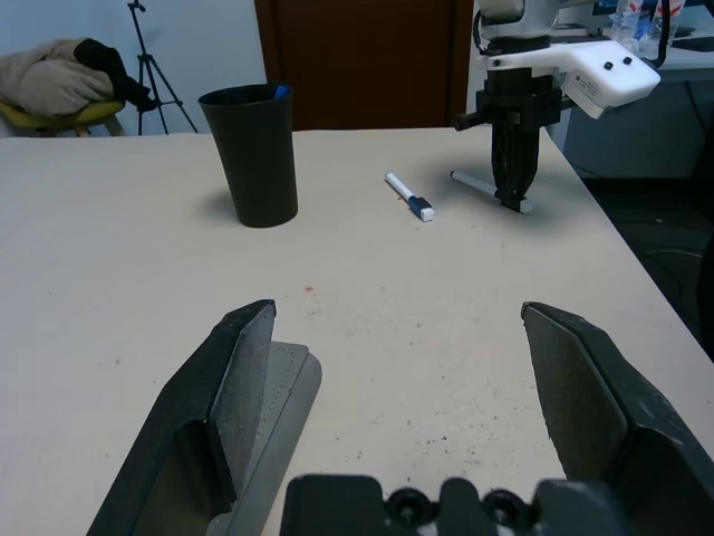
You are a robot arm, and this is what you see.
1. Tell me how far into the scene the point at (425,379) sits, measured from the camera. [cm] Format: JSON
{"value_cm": 24.2}
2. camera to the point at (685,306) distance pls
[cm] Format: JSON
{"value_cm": 136.0}
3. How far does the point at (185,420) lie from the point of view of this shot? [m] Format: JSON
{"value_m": 0.072}
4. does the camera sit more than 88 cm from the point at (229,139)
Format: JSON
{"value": false}
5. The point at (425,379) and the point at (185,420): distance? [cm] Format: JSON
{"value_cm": 18.5}
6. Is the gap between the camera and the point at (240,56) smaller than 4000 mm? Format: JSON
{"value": true}
